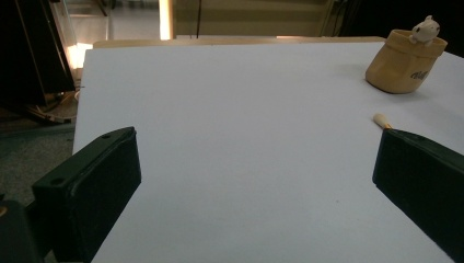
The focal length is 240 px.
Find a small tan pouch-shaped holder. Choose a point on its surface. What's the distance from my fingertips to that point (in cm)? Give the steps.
Where the fingertips would meet: pixel (253, 135), depth ≈ 11.2 cm
Small tan pouch-shaped holder: pixel (398, 69), depth ≈ 33.7 cm
Forward = object depth - fingertip depth = 33.7 - 11.2 = 22.5 cm
Right of the fingertips ≈ 22.9 cm
Down from the fingertips ≈ -9.1 cm
Distance = sqrt(forward^2 + right^2 + down^2) = sqrt(22.5^2 + 22.9^2 + (-9.1)^2) = 33.4 cm
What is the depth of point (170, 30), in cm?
157.1
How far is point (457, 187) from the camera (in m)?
0.061
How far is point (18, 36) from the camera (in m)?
0.944
